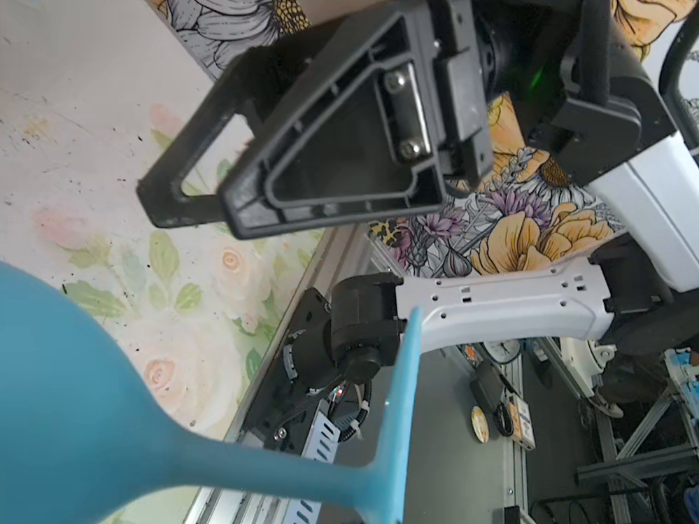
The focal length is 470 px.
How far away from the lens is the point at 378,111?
6.32 inches

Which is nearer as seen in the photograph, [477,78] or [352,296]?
[477,78]

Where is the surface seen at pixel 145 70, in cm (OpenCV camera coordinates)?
(-22.8, -20.0, 55.2)

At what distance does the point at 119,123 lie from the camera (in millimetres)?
493

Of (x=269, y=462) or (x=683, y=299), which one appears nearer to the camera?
(x=269, y=462)

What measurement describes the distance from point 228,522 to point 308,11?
0.380 metres

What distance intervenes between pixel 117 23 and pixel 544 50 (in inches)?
19.48

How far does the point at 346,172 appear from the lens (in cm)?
16.1

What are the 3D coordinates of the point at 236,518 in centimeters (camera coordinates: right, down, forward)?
(-10.0, 21.3, 41.7)

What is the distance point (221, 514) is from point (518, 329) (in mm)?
307

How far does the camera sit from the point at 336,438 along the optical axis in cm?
53.9

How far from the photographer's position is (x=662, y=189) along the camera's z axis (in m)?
0.287

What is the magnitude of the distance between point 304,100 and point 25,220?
0.341 metres

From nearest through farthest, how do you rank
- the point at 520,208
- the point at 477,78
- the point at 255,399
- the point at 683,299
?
the point at 477,78, the point at 683,299, the point at 255,399, the point at 520,208

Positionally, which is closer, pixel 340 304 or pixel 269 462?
pixel 269 462

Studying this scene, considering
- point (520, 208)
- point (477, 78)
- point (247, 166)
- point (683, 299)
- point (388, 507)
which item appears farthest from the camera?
point (520, 208)

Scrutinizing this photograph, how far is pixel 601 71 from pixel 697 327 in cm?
24.2

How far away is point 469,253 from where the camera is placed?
0.776 meters

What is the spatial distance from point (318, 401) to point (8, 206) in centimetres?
32.9

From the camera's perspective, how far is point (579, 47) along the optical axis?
0.742 ft

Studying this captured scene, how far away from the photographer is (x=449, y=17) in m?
0.158

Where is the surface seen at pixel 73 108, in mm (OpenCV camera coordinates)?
(-256, -133, 460)

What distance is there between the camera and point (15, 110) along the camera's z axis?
0.417 meters
